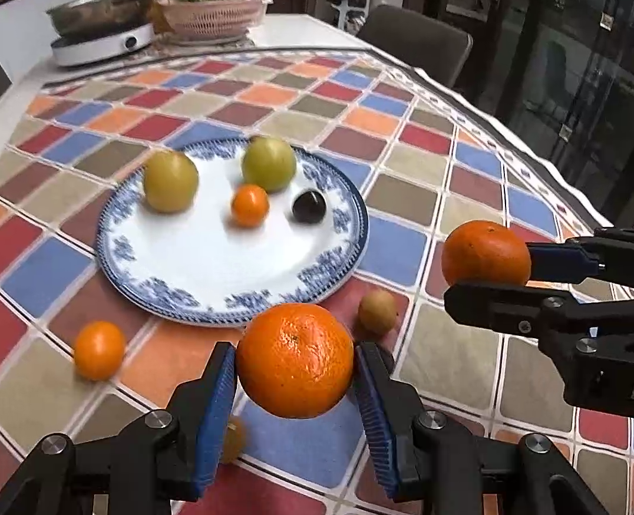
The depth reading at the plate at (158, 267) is 24.0 centimetres.
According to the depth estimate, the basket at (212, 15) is 59.2 centimetres from the camera.
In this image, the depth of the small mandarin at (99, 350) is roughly 17.2 centimetres.
